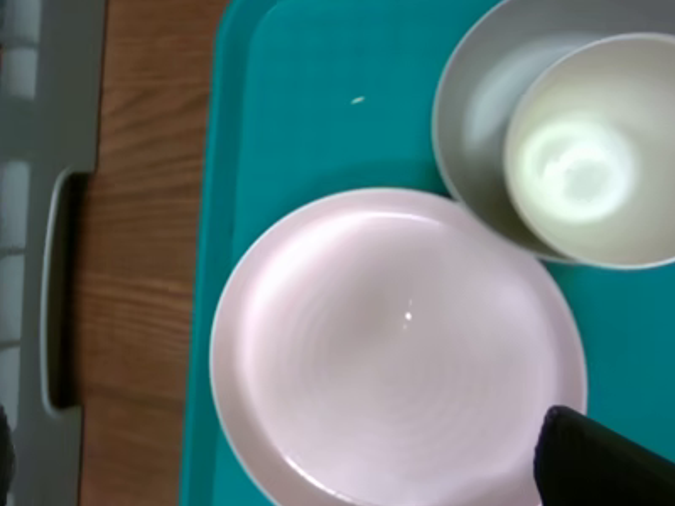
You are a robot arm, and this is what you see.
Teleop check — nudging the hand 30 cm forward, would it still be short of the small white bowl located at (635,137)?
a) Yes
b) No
b) No
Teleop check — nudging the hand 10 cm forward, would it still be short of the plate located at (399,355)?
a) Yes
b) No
a) Yes
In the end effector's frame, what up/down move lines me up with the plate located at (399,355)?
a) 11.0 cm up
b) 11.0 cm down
b) 11.0 cm down
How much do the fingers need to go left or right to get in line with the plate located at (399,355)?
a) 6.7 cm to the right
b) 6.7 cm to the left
a) 6.7 cm to the right
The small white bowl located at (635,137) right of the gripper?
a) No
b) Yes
b) Yes
